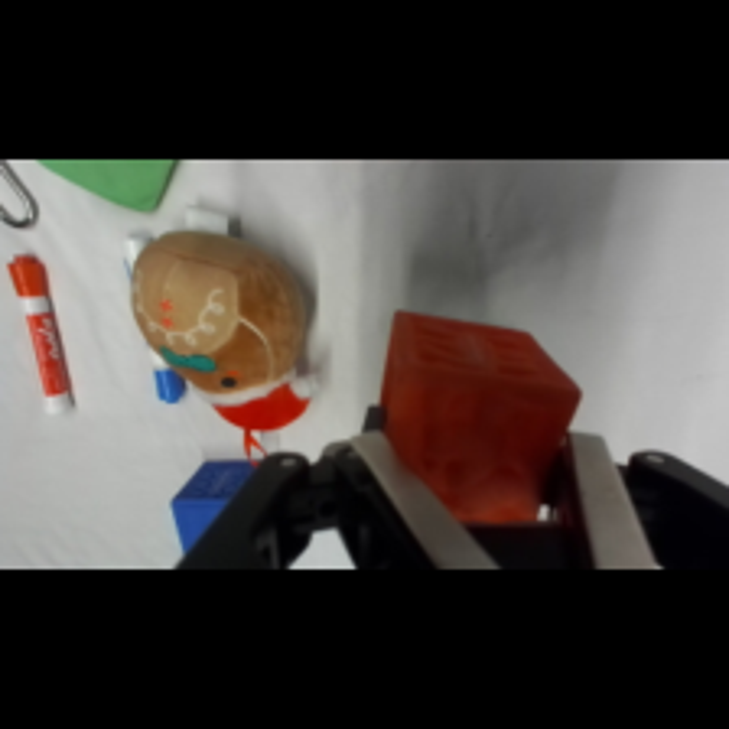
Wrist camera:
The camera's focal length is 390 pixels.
The red cube near (476, 414) sits 0.114 metres from the camera.
The depth of point (323, 275) is 0.269 metres.
Relative to the camera, point (40, 385) sits at a depth of 0.301 metres.
Of point (144, 499) and point (629, 232), the more distant from the viewpoint is point (144, 499).
